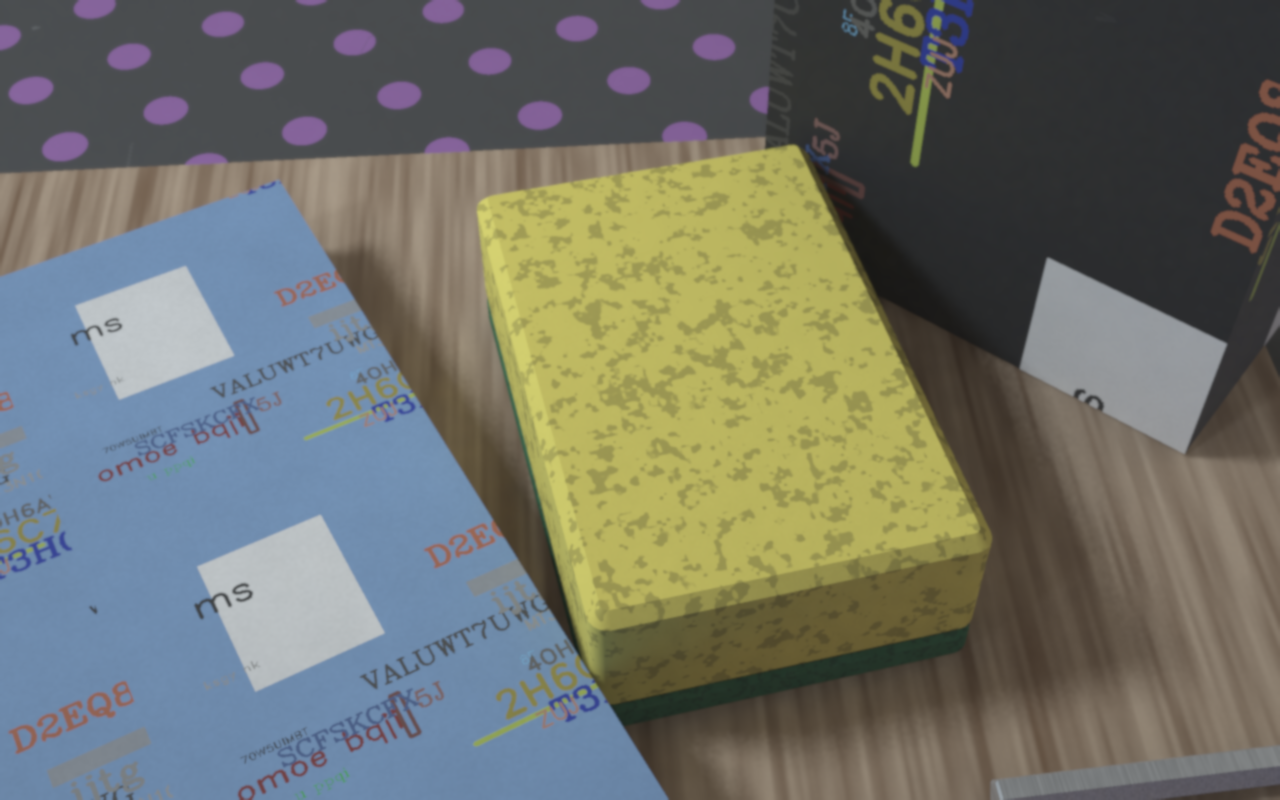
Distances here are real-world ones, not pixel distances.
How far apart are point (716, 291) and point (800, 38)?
4.8 cm

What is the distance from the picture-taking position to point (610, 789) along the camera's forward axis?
22.2 cm

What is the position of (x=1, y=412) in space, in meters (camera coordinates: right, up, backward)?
(-0.104, -0.002, -0.267)

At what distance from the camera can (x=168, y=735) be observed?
0.228 meters

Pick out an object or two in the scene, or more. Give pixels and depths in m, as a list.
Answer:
- sponge (723, 435): 0.245 m

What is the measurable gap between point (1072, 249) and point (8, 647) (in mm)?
176

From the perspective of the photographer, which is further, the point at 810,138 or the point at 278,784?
the point at 810,138

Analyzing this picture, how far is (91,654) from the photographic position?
23.6 centimetres

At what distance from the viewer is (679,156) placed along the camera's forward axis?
1.090 feet

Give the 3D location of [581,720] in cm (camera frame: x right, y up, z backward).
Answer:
(-0.8, -4.5, -22.9)

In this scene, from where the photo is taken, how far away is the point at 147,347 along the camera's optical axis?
0.907 feet

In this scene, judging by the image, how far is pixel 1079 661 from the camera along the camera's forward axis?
253 mm

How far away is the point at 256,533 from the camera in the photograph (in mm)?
250

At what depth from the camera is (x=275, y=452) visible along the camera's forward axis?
261mm

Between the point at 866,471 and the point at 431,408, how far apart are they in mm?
85

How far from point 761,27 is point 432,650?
0.184 meters

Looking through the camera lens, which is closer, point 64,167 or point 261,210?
point 261,210

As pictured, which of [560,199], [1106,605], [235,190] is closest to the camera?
[1106,605]
